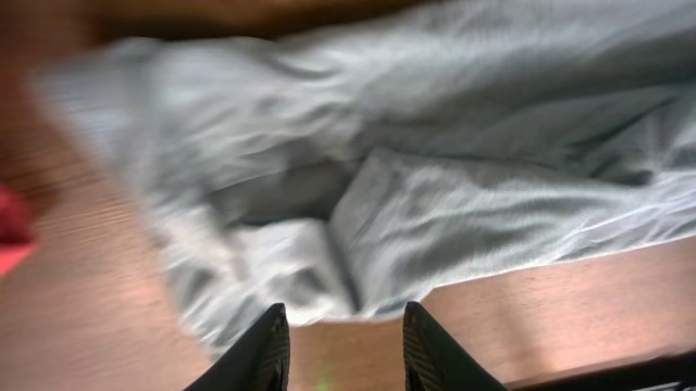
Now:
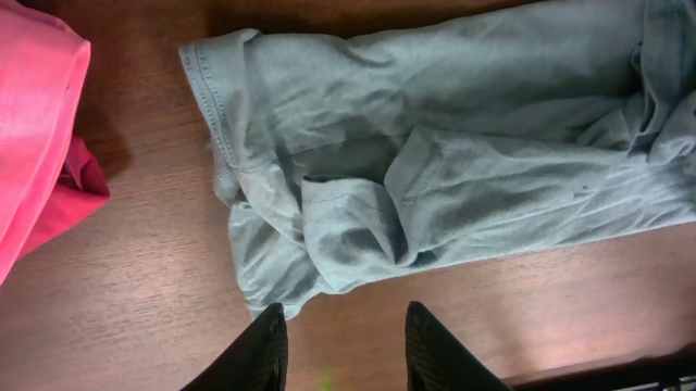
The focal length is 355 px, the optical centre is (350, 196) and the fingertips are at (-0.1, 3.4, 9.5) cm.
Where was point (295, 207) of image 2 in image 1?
[232, 253]
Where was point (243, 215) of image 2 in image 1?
[172, 260]
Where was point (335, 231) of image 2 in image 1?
[282, 275]
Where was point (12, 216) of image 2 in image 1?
out of view
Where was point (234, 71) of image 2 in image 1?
[121, 98]
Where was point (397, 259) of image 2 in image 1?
[357, 308]
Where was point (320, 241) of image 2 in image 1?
[267, 284]
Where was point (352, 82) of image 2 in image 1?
[287, 97]
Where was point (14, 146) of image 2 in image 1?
out of view
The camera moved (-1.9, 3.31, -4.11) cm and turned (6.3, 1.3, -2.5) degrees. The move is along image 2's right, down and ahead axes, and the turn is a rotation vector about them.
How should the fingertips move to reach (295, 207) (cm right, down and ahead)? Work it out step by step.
In image 1: (232, 253)
Lens distortion: small
With the camera's turn undone = (232, 253) rotated by (-6.3, -1.3, 2.5) degrees = (217, 289)
Disparity in y = 289 - 207 = 82 px
Pixels from centre = 289 - 196 = 93 px
Depth = (focal length * move down - pixels from centre * move ahead) / disparity = (355 * 3.31 - 93 * (-4.11)) / 82 = (1175.05 - (-382.23)) / 82 = 1557.28 / 82 = 19.0 cm
Right of the camera = (x - centre x) * depth / focal length = (295 - 350) * 19.0 / 355 = -2.9 cm
Down from the camera = (y - centre y) * depth / focal length = (207 - 196) * 19.0 / 355 = 0.6 cm
Offset = (right, down, depth) - fingertips = (-2.9, 0.6, 19.0) - (-0.1, 3.4, 9.5) = (-2.8, -2.8, 9.5) cm
Between the fingers? no
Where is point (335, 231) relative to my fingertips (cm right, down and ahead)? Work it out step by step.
In image 1: (282, 275)
Lens distortion: small
With the camera's turn undone = (282, 275) rotated by (-6.3, -1.3, 2.5) degrees = (267, 314)
Disparity in y = 314 - 231 = 83 px
Pixels from centre = 314 - 196 = 118 px
Depth = (focal length * move down - pixels from centre * move ahead) / disparity = (355 * 3.31 - 118 * (-4.11)) / 83 = (1175.05 - (-484.98)) / 83 = 1660.03 / 83 = 20.0 cm
Right of the camera = (x - centre x) * depth / focal length = (335 - 350) * 20.0 / 355 = -0.8 cm
Down from the camera = (y - centre y) * depth / focal length = (231 - 196) * 20.0 / 355 = 2.0 cm
Offset = (right, down, depth) - fingertips = (-0.8, 2.0, 20.0) - (-0.1, 3.4, 9.5) = (-0.7, -1.4, 10.5) cm
Between the fingers? no
